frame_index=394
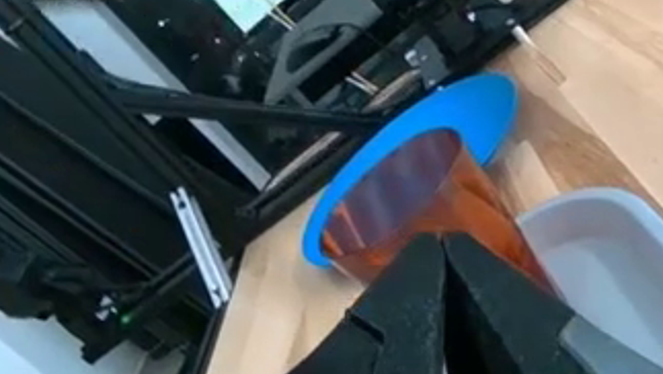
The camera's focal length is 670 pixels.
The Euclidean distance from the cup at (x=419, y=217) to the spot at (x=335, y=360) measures 22.9 cm.
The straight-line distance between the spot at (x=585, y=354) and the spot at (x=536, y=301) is 1.3 cm.
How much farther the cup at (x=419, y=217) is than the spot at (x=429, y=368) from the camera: 22.7 cm.
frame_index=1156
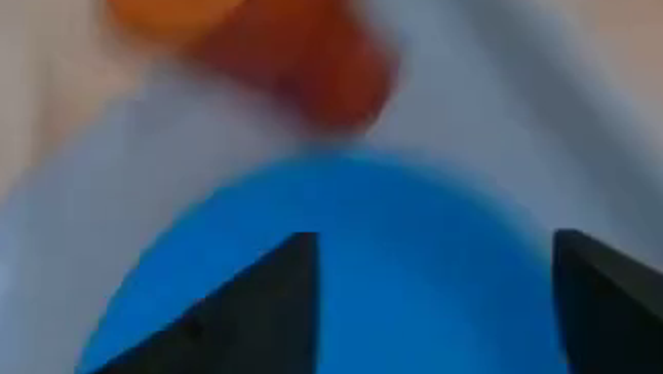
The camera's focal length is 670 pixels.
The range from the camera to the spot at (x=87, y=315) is 36.1 cm.
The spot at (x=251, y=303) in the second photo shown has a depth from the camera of 7.8 cm.
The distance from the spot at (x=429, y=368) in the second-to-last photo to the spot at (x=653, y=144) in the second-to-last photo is 38.7 cm.
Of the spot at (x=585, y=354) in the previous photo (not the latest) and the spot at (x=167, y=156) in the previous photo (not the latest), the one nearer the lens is the spot at (x=585, y=354) in the previous photo (not the latest).
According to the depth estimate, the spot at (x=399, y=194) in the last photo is 28.9 cm from the camera.
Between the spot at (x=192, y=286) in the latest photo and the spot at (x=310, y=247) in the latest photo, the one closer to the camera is the spot at (x=310, y=247) in the latest photo.
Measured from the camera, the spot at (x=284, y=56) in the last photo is 24.2 cm away.
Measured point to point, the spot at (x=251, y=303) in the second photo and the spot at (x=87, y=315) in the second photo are 31.0 cm apart.
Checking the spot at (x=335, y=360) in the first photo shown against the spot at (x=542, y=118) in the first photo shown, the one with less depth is the spot at (x=335, y=360) in the first photo shown.
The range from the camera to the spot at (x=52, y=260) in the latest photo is 38.6 cm.
